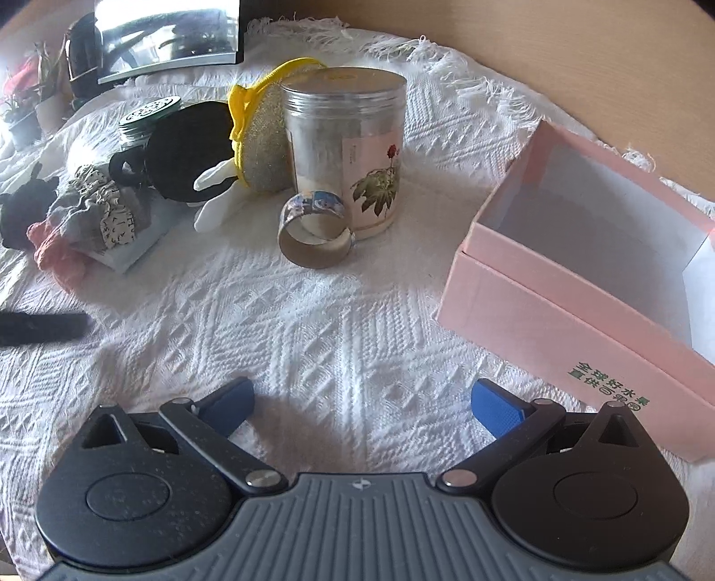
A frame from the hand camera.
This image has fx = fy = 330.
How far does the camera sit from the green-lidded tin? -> Approximately 21.7 centimeters.
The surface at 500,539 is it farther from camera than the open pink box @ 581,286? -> No.
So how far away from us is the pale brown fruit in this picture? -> No pale brown fruit visible.
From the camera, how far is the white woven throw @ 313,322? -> Approximately 17.5 centimeters.
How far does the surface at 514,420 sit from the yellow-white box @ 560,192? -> Yellow-white box not found.
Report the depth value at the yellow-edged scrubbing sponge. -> Approximately 18.6 centimeters.
